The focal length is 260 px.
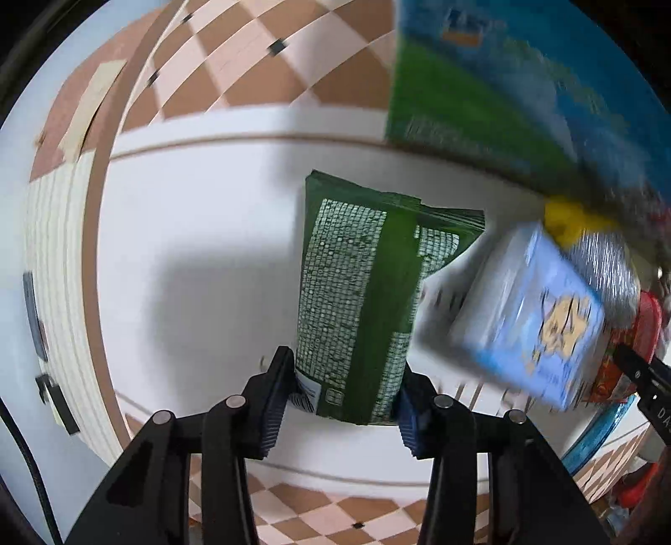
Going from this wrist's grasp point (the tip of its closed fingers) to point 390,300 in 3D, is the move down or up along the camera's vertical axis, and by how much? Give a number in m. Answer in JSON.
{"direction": "up", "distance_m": 0.030}

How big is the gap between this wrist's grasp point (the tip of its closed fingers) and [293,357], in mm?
36

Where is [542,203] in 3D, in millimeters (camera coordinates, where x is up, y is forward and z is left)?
(36, 83, -92)

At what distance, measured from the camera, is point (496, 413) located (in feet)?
0.324

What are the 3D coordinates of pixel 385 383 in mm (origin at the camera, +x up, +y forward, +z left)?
(-33, 81, -16)

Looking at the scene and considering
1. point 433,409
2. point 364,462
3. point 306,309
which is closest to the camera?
point 433,409

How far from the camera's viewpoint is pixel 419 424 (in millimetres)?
65

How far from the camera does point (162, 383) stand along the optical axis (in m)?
0.116

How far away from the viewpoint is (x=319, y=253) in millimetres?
83

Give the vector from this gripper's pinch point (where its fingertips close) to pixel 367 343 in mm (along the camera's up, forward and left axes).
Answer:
(16, -50, -10)

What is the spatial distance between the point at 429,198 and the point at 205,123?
0.106 metres

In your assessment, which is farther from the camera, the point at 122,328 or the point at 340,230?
the point at 122,328

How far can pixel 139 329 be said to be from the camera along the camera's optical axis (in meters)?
0.112

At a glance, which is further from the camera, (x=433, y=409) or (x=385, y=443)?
(x=385, y=443)

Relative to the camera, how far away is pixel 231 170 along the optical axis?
0.311 feet

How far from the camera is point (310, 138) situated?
0.090 m

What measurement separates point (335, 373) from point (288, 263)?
0.146ft

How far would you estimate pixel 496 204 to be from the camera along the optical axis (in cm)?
8.6

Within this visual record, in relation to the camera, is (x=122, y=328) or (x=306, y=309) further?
(x=122, y=328)

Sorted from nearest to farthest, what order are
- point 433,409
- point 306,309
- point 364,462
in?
point 433,409 < point 306,309 < point 364,462

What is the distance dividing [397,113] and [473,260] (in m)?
0.064

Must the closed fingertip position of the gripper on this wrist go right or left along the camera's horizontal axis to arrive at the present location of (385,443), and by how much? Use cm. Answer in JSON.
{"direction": "right", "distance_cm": 2.4}

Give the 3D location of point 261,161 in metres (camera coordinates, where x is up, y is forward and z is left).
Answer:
(0.050, 0.093, 0.031)

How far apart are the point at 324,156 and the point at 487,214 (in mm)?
68

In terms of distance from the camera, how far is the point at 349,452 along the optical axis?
4.27 inches

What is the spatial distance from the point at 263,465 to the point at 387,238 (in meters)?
0.138

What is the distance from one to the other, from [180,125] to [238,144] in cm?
4.2
